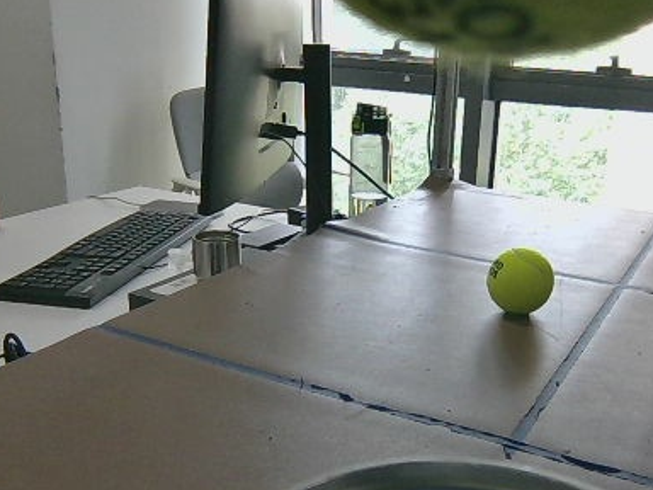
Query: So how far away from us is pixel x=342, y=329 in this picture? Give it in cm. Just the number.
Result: 74.4
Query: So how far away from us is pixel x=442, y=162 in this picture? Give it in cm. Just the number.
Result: 137.7
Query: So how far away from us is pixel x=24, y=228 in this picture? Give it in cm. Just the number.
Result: 140.5
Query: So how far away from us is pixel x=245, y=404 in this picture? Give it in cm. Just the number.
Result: 60.0
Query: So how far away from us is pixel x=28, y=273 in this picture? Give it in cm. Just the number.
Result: 112.5
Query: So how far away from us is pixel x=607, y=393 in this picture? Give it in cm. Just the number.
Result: 61.9
